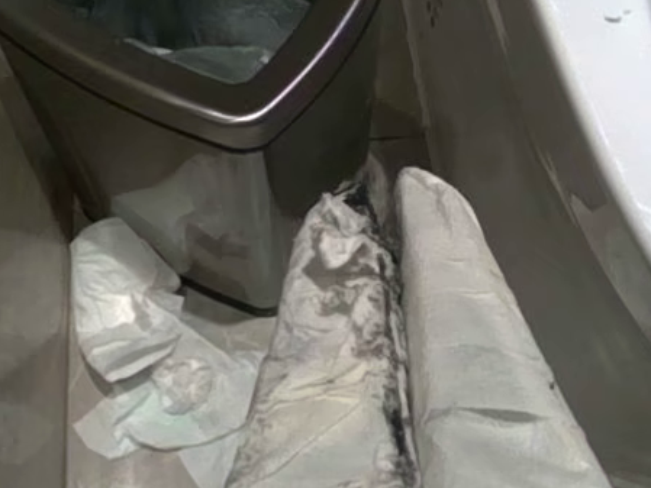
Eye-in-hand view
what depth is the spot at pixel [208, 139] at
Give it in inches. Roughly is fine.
21
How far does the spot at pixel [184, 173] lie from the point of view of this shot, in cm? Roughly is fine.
61
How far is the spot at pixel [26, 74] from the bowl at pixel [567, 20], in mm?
349
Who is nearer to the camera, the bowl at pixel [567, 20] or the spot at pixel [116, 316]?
bowl at pixel [567, 20]
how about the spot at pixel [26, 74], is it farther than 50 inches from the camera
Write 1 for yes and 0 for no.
0
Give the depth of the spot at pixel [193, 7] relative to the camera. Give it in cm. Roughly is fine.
71
